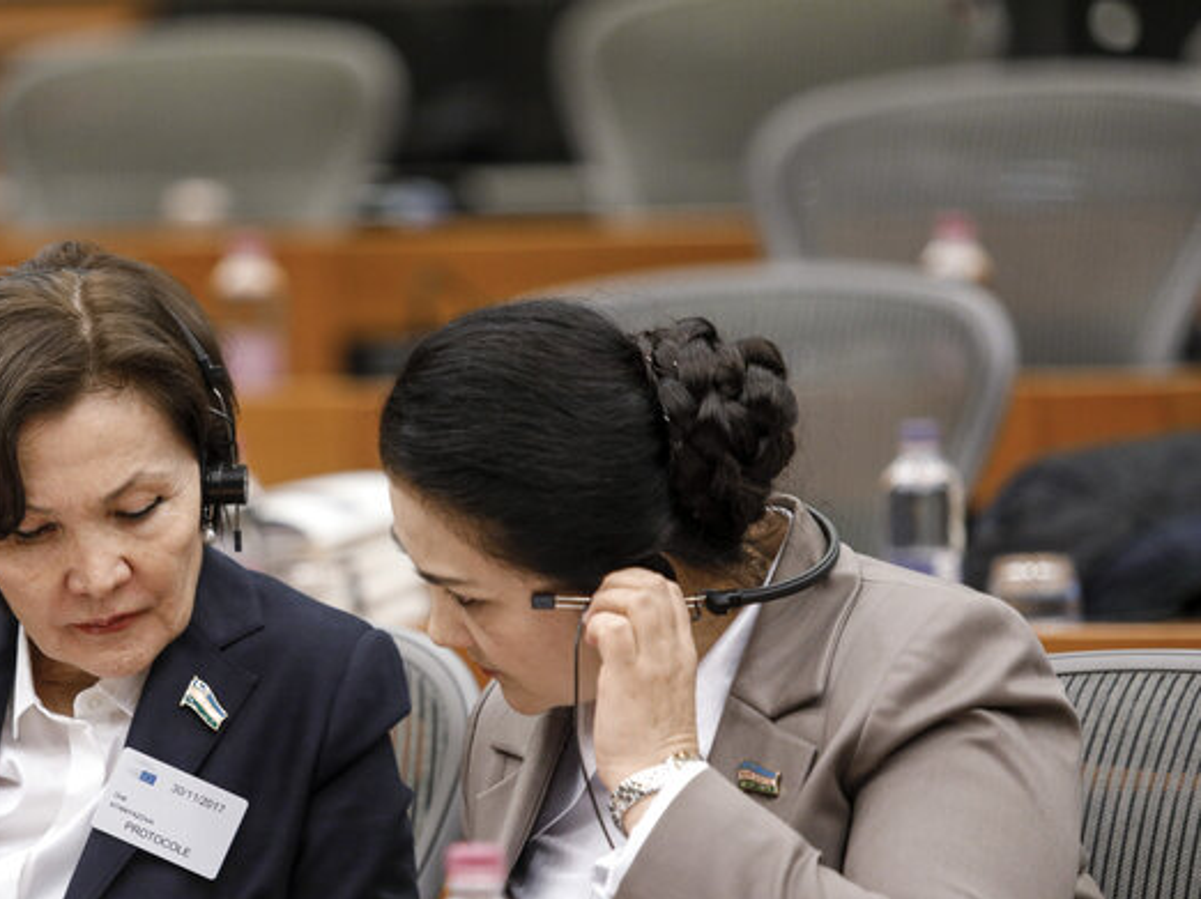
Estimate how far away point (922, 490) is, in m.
6.766
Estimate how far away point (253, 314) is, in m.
8.080
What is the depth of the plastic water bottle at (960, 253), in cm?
742.4
